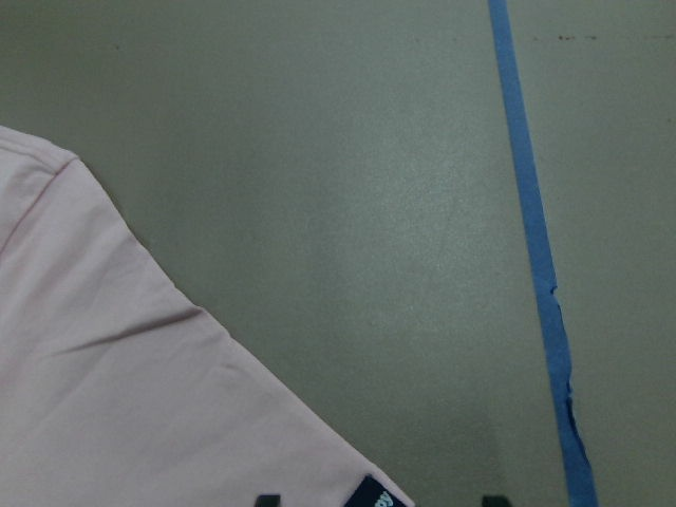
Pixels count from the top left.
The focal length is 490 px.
So is the surface at (646, 480) further from the camera than 400 mm, would you say? -> No
Out of the surface at (111, 193) and the surface at (374, 435), which is closer in? -> The surface at (374, 435), by the look of it.
How much further away from here is the surface at (308, 24) than the surface at (273, 321) in mm? -> 71 mm more distance.
How distant is the surface at (308, 24) from the surface at (111, 193) in mm? -> Straight line: 142 mm.
What distance separates the surface at (531, 55) from the camera in mm? -> 264 mm from the camera.
